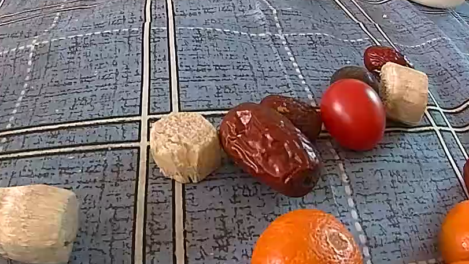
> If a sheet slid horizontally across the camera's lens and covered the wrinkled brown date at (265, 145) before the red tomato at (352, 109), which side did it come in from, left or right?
left
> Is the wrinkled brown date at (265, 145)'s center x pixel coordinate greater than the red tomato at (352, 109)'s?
no
